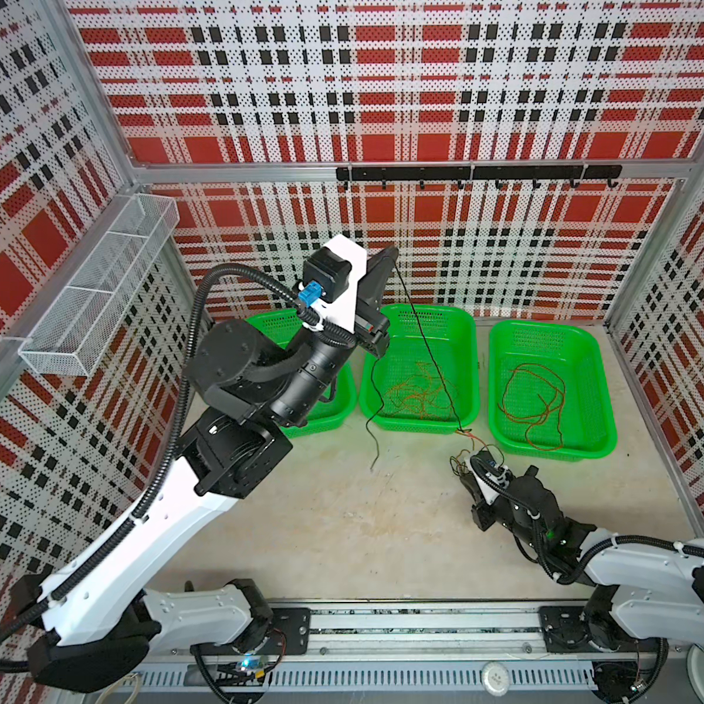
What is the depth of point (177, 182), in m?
0.947
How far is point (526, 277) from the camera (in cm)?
118.0
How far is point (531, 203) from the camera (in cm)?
99.9
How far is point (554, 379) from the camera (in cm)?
110.0
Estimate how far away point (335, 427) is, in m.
1.018
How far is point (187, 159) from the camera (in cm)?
90.6
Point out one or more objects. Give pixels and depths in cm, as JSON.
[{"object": "black hook rail", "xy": [385, 175], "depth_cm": 89.7}]
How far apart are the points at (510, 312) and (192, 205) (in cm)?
88.3
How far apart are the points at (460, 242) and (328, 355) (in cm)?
78.4
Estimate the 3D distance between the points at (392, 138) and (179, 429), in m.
0.732
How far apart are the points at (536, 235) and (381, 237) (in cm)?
38.6
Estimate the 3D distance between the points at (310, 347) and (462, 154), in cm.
69.4
